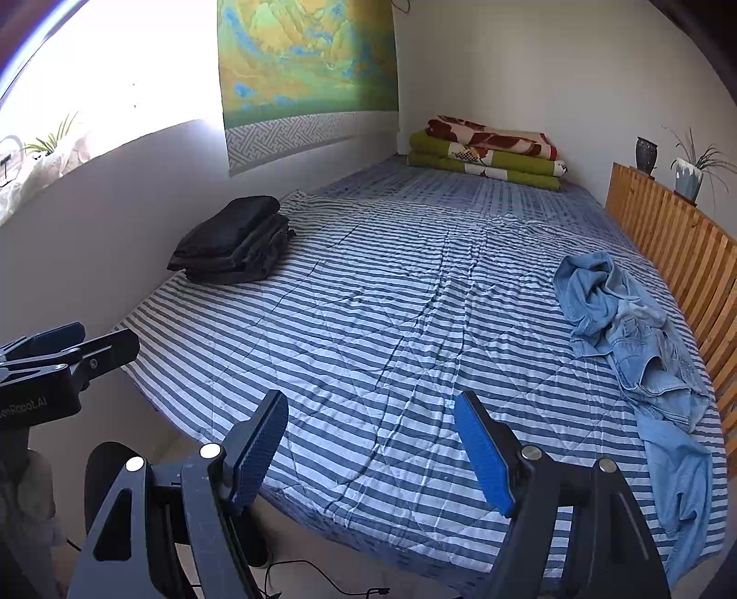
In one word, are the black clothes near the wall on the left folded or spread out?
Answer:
Folded
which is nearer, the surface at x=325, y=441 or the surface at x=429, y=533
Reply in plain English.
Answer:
That would be the surface at x=429, y=533.
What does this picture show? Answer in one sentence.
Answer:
A robot's gripper faces a bed with a blue and white striped cover, with a stack of black clothes on the left, a crumpled denim garment on the right and a pile of bedding at the far end.
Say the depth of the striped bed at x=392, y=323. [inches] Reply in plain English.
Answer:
I'd estimate 17.0 inches.
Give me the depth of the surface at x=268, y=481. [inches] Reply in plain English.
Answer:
That's 10.1 inches.
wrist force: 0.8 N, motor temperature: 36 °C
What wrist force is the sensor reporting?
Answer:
The wrist force is 0.8 N.
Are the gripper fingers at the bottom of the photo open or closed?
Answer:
The gripper fingers are open.
